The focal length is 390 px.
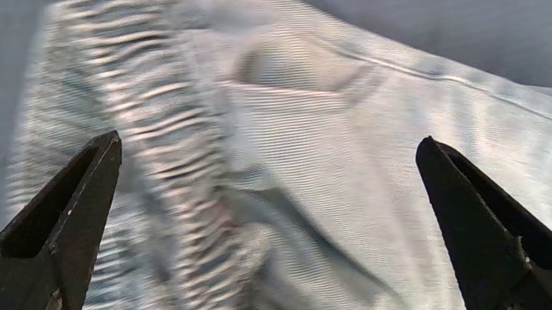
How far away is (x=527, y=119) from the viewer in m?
0.28

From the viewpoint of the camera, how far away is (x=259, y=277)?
0.19m

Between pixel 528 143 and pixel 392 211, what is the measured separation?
12.8 centimetres

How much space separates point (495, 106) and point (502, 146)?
2.7 cm

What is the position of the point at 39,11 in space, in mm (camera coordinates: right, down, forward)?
(-116, -71, 177)

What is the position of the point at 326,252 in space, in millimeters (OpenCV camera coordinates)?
(25, 50, 202)

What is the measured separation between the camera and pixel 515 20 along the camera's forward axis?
0.27 m

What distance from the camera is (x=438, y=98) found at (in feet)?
0.82

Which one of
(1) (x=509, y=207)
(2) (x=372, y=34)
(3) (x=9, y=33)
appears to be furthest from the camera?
(2) (x=372, y=34)

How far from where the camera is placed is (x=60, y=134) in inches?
6.87

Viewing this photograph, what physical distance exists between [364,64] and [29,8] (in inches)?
7.07

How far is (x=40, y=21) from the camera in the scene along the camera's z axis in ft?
0.58

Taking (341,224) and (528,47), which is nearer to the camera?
(341,224)

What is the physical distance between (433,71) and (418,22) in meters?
0.03

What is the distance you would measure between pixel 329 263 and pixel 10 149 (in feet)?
0.56

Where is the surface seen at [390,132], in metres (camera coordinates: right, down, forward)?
(0.064, -0.013, 0.228)

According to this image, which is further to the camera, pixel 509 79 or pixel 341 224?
pixel 509 79

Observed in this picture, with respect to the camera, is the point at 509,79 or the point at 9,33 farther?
the point at 509,79

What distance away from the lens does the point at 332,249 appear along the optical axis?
0.20 metres

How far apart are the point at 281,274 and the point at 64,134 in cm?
12.6

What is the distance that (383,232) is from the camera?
212 mm

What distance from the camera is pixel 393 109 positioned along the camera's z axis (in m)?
0.23

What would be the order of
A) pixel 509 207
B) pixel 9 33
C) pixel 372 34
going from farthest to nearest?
pixel 372 34, pixel 9 33, pixel 509 207
